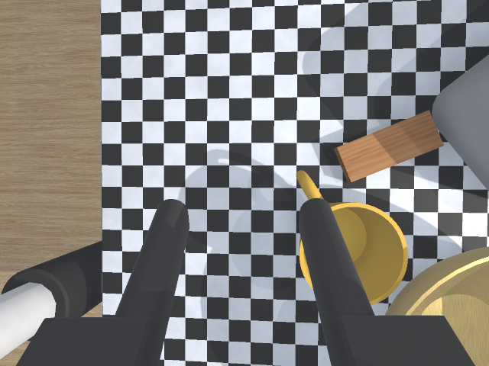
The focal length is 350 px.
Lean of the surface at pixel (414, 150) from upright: 90 deg
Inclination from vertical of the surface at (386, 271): 4 deg
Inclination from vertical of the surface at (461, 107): 0 deg
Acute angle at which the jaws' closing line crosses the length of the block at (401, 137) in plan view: 22 deg
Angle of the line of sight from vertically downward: 5 deg
